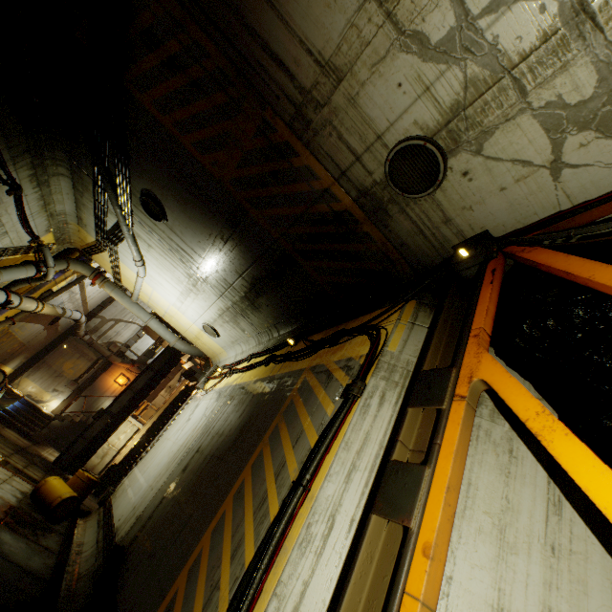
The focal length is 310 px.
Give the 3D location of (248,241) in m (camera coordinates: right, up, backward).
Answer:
(-1.36, 1.51, -7.17)

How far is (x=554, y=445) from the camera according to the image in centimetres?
202

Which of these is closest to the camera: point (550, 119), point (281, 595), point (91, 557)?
point (281, 595)

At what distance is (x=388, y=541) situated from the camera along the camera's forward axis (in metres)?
2.51

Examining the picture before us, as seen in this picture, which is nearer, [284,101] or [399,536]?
[399,536]

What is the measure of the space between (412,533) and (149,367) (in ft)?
62.1

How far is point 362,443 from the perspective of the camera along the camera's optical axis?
3564 mm

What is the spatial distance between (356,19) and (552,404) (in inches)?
195

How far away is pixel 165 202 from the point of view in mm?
7719

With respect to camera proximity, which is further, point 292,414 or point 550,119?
point 292,414

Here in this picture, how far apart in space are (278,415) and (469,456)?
313cm

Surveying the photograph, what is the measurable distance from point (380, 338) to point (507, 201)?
2471 millimetres

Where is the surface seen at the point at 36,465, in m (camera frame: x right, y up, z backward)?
(-11.32, -6.69, -12.87)

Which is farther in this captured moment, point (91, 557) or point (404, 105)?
point (91, 557)

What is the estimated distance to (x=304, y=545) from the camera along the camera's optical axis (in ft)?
9.78

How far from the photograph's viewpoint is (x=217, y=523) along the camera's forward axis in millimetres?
4363

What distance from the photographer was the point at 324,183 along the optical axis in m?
5.09

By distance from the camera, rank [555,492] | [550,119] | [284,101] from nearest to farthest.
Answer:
[555,492] < [550,119] < [284,101]

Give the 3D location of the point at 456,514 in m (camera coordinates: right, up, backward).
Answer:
(1.48, -2.05, -3.00)

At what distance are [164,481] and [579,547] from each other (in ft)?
26.2

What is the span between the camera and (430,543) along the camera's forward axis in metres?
2.14

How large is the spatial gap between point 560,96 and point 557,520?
4141 mm

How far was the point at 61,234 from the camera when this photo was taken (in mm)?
11992
